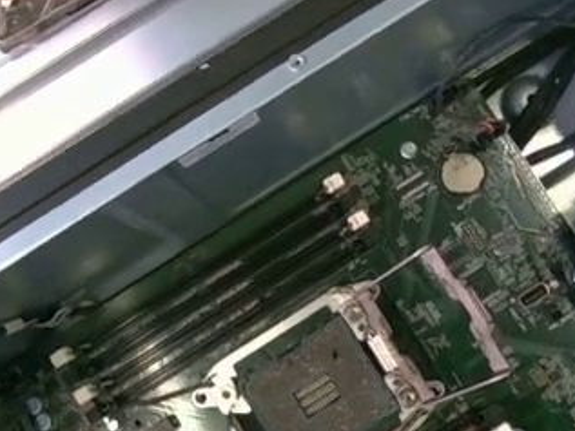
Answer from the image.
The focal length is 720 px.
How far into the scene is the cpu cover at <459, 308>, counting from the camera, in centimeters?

Somewhere near 33.1 cm.

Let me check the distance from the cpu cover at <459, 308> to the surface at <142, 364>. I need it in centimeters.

Roughly 15.1 cm.

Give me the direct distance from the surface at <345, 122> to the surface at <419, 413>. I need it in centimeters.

It's about 13.6 cm.

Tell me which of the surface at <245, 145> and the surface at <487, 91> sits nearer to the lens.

The surface at <245, 145> is closer to the camera.

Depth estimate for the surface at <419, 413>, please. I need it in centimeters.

The surface at <419, 413> sits about 32.2 cm away.

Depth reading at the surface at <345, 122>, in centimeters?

The depth is 31.3 cm.

